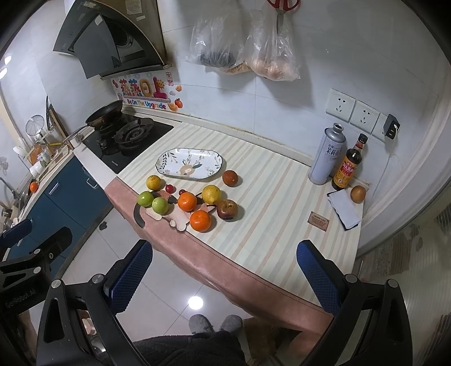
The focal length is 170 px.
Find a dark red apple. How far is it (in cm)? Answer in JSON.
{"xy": [227, 209], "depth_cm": 50.8}
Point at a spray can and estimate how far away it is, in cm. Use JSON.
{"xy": [327, 153], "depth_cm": 49.1}
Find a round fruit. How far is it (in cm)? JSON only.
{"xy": [358, 193], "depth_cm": 51.2}
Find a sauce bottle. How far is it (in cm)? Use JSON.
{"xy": [346, 166], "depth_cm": 49.3}
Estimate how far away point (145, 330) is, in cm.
87.8
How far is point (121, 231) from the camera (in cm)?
139.2
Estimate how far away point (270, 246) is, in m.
0.486
